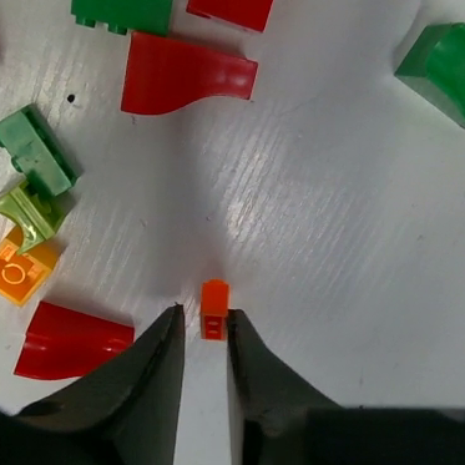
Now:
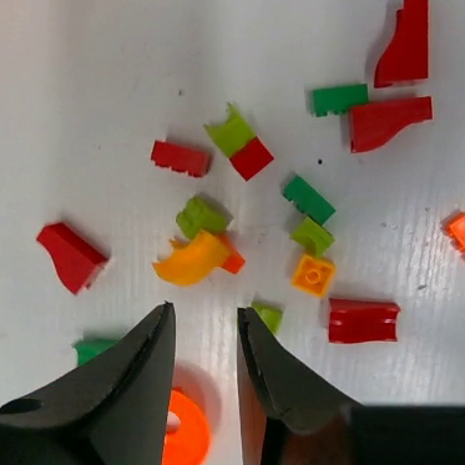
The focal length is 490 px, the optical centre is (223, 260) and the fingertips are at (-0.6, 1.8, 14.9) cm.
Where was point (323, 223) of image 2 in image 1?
[51, 197]
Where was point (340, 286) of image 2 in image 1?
[63, 288]
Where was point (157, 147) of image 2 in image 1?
out of view
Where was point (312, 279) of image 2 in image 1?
[11, 278]
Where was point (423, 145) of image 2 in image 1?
[229, 133]
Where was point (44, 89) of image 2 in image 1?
out of view
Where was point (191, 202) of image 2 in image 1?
out of view
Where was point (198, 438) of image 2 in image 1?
out of view
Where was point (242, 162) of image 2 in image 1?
out of view
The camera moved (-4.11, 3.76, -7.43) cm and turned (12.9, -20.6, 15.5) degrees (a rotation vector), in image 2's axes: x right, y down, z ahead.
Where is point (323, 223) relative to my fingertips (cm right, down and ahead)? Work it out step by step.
Same point in image 1: (51, 197)
Lens distortion: small
Corrected for the turn = (51, 197) rotated by (-12.9, 20.6, -15.5) degrees = (237, 331)
Shift in y = 331 - 223 = 108 px
Pixels from centre = 331 - 260 = 71 px
Depth = (focal length × move down - pixels from centre × move ahead) / shift = (490 × 3.76 - 71 × (-7.43)) / 108 = (1842.4 - (-527.53)) / 108 = 2369.93 / 108 = 21.9 cm
Right of the camera = (x - centre x) × depth / focal length = (323 - 223) × 21.9 / 490 = 4.5 cm
Down from the camera = (y - centre y) × depth / focal length = (223 - 260) × 21.9 / 490 = -1.7 cm
From the fingertips = (right, down, depth) - fingertips = (4.5, -1.7, 21.9) - (-0.6, 1.8, 14.9) = (5.1, -3.5, 7.0) cm
Would closing now pinch that exact spot? no
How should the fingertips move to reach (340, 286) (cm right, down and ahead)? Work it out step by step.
Same point in image 1: (63, 288)
Lens distortion: small
Corrected for the turn = (63, 288) rotated by (-12.9, 20.6, -15.5) degrees = (268, 417)
Shift in y = 417 - 286 = 131 px
Pixels from centre = 417 - 260 = 157 px
Depth = (focal length × move down - pixels from centre × move ahead) / shift = (490 × 3.76 - 157 × (-7.43)) / 131 = (1842.4 - (-1166.51)) / 131 = 3008.91 / 131 = 23.0 cm
Right of the camera = (x - centre x) × depth / focal length = (340 - 223) × 23.0 / 490 = 5.5 cm
Down from the camera = (y - centre y) × depth / focal length = (286 - 260) × 23.0 / 490 = 1.2 cm
From the fingertips = (right, down, depth) - fingertips = (5.5, 1.2, 23.0) - (-0.6, 1.8, 14.9) = (6.1, -0.6, 8.1) cm
Would closing now pinch that exact spot? no
